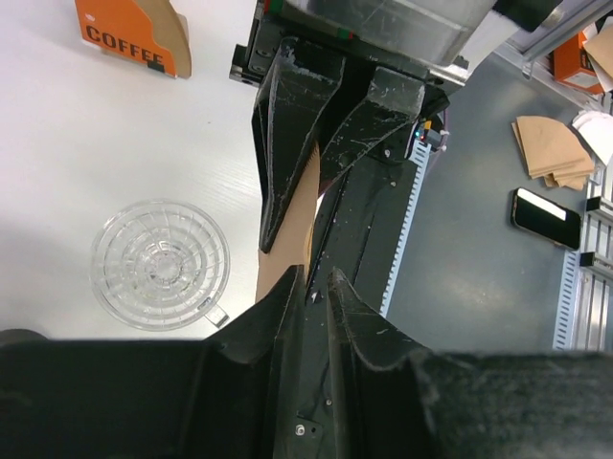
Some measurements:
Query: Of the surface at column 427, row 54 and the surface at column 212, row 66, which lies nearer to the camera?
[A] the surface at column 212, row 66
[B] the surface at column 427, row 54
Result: [B] the surface at column 427, row 54
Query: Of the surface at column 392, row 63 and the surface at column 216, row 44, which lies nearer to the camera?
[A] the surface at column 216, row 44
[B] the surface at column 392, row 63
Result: [B] the surface at column 392, row 63
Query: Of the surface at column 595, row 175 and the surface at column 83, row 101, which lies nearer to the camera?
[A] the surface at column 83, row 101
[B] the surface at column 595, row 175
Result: [A] the surface at column 83, row 101
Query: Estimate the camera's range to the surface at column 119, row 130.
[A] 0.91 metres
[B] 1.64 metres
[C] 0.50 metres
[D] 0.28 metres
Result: [C] 0.50 metres
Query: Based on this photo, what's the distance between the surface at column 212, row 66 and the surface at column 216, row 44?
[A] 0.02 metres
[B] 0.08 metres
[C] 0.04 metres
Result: [C] 0.04 metres
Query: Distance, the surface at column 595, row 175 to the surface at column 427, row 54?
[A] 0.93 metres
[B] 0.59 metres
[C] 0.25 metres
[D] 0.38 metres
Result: [A] 0.93 metres
